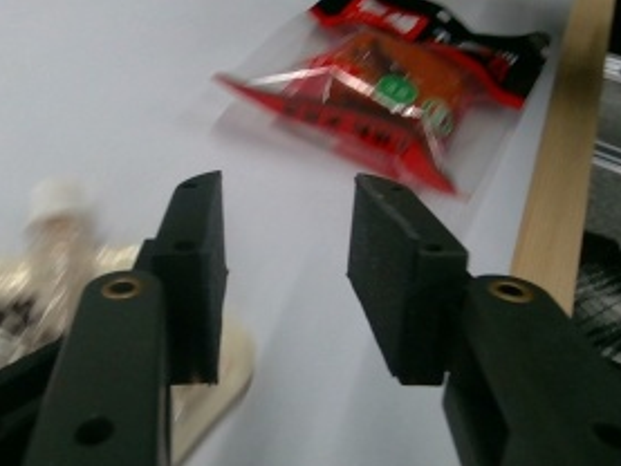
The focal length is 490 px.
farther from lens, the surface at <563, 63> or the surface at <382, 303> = the surface at <563, 63>
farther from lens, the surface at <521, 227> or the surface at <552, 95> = the surface at <552, 95>
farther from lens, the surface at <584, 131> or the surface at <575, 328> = the surface at <584, 131>
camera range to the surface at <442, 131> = 0.216 metres
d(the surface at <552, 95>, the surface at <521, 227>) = 0.098 metres
